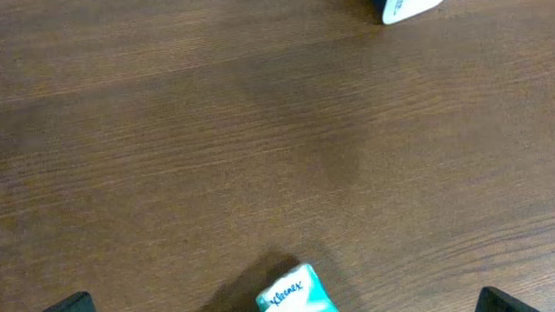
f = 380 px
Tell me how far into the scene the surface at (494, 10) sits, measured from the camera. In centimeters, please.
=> about 44.0 cm
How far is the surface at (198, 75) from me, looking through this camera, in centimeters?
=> about 39.1 cm
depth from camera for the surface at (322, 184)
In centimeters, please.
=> about 36.2 cm
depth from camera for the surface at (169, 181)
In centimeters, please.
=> about 35.4 cm
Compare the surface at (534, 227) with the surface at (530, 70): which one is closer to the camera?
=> the surface at (534, 227)
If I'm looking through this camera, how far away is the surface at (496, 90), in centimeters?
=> about 40.6 cm
